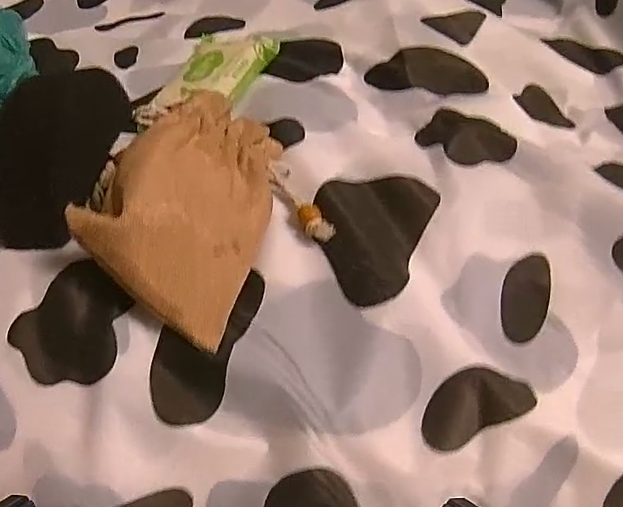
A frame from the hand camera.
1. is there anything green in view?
yes, there is
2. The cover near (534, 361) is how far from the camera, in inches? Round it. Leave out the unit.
11
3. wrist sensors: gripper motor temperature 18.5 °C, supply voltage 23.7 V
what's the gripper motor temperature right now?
18.5 °c
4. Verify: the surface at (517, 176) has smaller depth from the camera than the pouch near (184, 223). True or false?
False
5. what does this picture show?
a tan drawstring bag lies on white fabric with black and grey cow-style spots, next to a green and white packet and something black.
